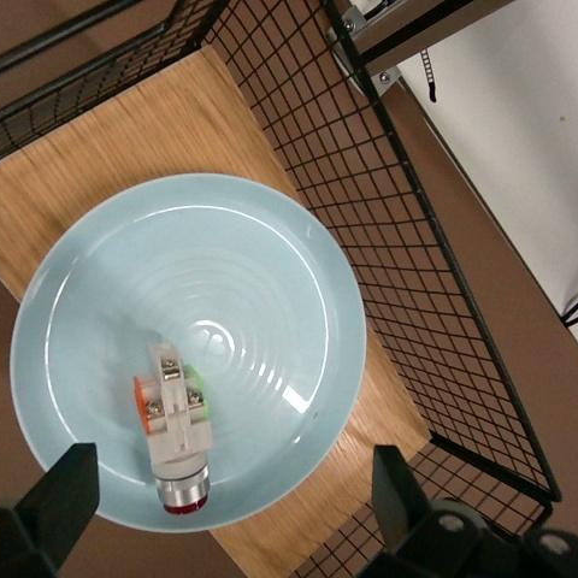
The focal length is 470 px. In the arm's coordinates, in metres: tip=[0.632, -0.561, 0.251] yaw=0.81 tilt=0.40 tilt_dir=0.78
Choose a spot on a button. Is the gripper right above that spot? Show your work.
Button: pixel (175, 416)
Where the gripper would land: (195, 418)
Offset right in the image ≈ -0.009 m
Offset up in the image ≈ 0.002 m
Image right, in the arm's axes = (cos(yaw), sin(yaw)) = (cos(0.81), sin(0.81)) = (0.689, 0.724)
Image up, in the arm's axes = (-sin(yaw), cos(yaw)) = (-0.724, 0.689)
Move = offset right × image right + offset up × image up = -0.009 × (0.689, 0.724) + 0.002 × (-0.724, 0.689) = (-0.008, -0.005) m
New position = tip + move = (0.632, -0.561) + (-0.008, -0.005) = (0.624, -0.566) m
Length of the move = √((-0.008)² + (-0.005)²) = 0.009 m
Lined up (within 0.02 m)? 0.009 < 0.02, so yes
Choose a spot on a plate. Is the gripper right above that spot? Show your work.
Plate: pixel (237, 277)
Where the gripper would land: (195, 418)
Offset right in the image ≈ 0.034 m
Offset up in the image ≈ 0.063 m
Image right, in the arm's axes = (cos(yaw), sin(yaw)) = (cos(0.81), sin(0.81)) = (0.689, 0.724)
Image up, in the arm's axes = (-sin(yaw), cos(yaw)) = (-0.724, 0.689)
Move = offset right × image right + offset up × image up = 0.034 × (0.689, 0.724) + 0.063 × (-0.724, 0.689) = (-0.022, 0.068) m
New position = tip + move = (0.632, -0.561) + (-0.022, 0.068) = (0.610, -0.493) m
Length of the move = √((-0.022)² + 0.068²) = 0.071 m
Lined up (within 0.02 m)? 0.071 ≥ 0.02, so no
